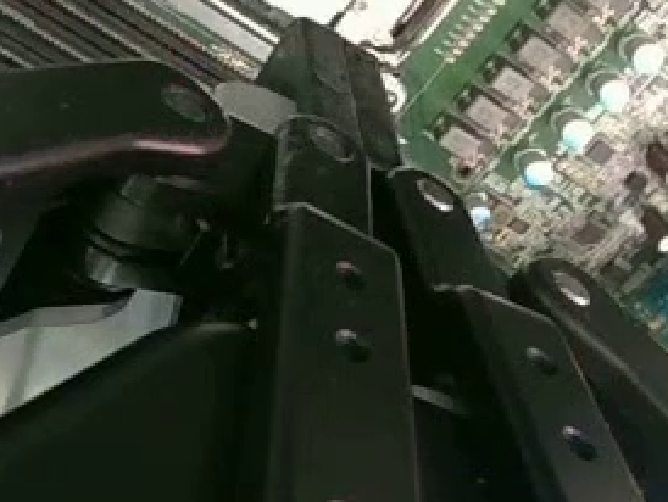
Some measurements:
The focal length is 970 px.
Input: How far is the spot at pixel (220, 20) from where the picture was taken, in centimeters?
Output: Roughly 24 cm
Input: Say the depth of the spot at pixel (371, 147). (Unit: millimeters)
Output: Roughly 135 mm
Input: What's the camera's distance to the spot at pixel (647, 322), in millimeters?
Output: Roughly 306 mm
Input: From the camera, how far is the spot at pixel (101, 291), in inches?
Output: Roughly 4 in
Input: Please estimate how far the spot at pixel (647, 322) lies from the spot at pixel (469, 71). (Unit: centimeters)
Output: Roughly 10 cm
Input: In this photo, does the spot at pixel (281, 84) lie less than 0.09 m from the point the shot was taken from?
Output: No
